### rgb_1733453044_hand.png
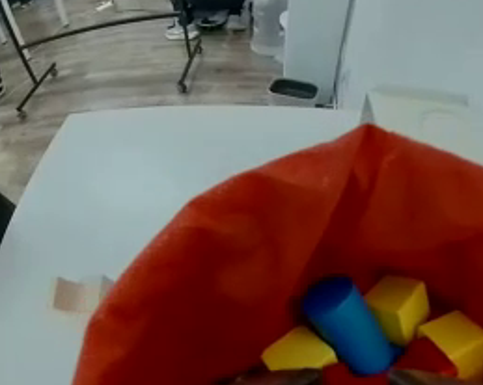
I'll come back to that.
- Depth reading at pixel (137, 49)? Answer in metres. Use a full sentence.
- Pixel (137, 49) appears at a camera distance of 2.28 meters.
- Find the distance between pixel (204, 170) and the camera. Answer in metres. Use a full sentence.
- From the lens, pixel (204, 170) is about 0.34 meters away.
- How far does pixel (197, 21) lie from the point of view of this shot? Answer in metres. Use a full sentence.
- In this image, the depth of pixel (197, 21) is roughly 2.23 meters.
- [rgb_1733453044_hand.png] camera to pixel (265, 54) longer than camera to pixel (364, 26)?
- yes
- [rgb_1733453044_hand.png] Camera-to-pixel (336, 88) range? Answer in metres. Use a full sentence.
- The picture puts pixel (336, 88) at a depth of 1.45 meters.
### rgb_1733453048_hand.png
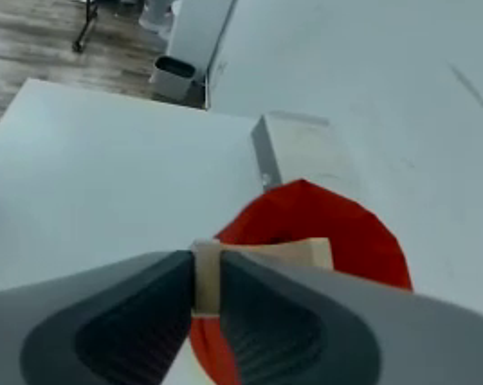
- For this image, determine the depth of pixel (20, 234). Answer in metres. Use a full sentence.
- From the lens, pixel (20, 234) is about 0.28 meters away.
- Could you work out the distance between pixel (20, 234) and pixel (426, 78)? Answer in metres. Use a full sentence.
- distance from pixel (20, 234) to pixel (426, 78) is roughly 0.57 meters
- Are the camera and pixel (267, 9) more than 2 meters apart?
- no
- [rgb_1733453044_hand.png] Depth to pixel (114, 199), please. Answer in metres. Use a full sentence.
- Pixel (114, 199) sits 0.33 meters from the camera.
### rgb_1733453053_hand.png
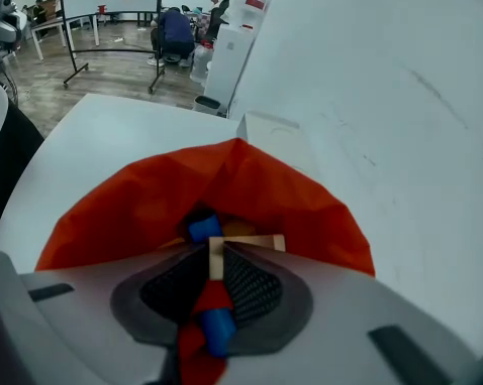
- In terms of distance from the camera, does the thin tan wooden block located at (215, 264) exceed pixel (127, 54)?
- no
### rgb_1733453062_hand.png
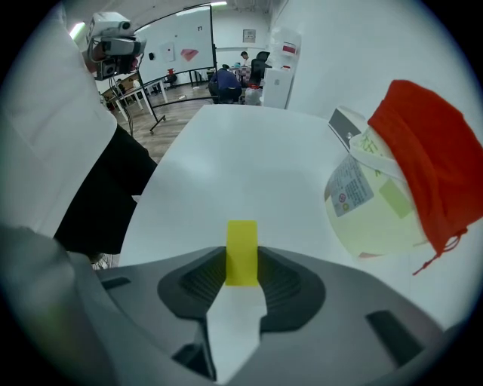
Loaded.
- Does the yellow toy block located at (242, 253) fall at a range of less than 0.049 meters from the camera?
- no
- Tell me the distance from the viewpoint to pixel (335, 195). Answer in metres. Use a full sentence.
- Pixel (335, 195) sits 0.12 meters from the camera.
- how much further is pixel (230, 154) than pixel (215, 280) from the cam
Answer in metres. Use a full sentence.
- Taking pixel (215, 280) as the reference, pixel (230, 154) is farther away by 0.12 meters.
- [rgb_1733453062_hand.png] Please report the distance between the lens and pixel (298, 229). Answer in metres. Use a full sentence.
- The estimated depth of pixel (298, 229) from the camera is 0.14 meters.
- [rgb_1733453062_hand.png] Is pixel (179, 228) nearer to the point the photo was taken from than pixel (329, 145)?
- yes
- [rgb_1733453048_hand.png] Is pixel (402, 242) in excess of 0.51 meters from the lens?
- no
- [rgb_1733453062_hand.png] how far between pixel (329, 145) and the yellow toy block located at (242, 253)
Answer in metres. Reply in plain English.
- Straight-line distance, pixel (329, 145) to the yellow toy block located at (242, 253): 0.31 meters.
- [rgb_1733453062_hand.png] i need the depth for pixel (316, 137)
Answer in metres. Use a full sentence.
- Pixel (316, 137) has a depth from the camera of 0.25 meters.
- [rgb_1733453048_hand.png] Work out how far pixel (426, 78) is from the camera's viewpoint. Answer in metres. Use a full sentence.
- The camera is separated from pixel (426, 78) by 0.32 meters.
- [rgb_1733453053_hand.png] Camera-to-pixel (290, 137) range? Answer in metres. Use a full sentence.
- The depth at pixel (290, 137) is 0.30 meters.
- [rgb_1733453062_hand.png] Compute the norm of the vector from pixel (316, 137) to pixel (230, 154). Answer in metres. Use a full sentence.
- In the real scene, pixel (316, 137) and pixel (230, 154) are separated by 0.23 meters, point to point.
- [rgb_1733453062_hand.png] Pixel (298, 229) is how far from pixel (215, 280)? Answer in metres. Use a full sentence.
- Taking depth into account, pixel (215, 280) and pixel (298, 229) are 0.11 meters apart.
